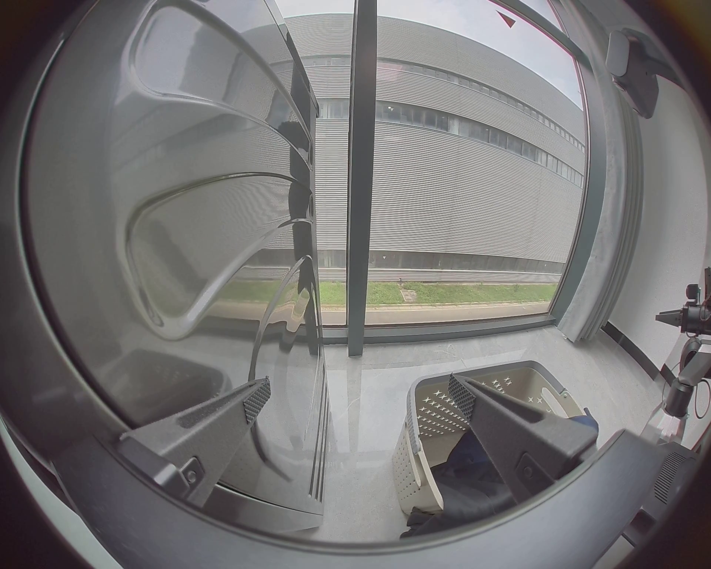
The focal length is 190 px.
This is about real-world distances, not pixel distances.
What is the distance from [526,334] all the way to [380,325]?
95.6cm

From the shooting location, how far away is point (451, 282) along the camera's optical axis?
2.928 ft

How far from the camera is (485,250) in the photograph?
82.5cm

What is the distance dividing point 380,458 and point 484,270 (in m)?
0.934

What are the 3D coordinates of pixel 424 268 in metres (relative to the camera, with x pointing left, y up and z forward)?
(-0.320, 0.070, 0.853)

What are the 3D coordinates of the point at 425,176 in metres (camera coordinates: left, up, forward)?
(-0.278, 0.424, 0.676)

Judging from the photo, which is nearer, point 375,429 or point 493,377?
point 493,377

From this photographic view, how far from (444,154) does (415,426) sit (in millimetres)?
874

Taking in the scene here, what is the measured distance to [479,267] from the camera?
2.834 feet

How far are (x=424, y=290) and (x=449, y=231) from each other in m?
0.300

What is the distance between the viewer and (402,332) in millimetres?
926

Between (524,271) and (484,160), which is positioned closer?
(484,160)

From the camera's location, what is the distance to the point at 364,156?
1.664 feet

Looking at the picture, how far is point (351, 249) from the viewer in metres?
0.630

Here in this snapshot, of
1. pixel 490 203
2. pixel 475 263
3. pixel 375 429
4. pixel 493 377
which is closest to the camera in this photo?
pixel 493 377

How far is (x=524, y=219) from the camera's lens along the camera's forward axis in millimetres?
759

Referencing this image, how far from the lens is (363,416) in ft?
1.911

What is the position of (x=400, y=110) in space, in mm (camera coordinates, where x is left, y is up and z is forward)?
(-172, 649, 556)

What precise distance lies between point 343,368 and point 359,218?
0.601 metres

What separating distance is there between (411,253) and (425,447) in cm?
72.5

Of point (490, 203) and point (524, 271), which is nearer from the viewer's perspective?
point (490, 203)

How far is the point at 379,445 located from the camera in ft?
1.603

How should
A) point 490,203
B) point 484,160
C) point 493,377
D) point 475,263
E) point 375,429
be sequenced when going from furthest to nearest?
point 475,263 > point 490,203 > point 484,160 > point 375,429 > point 493,377
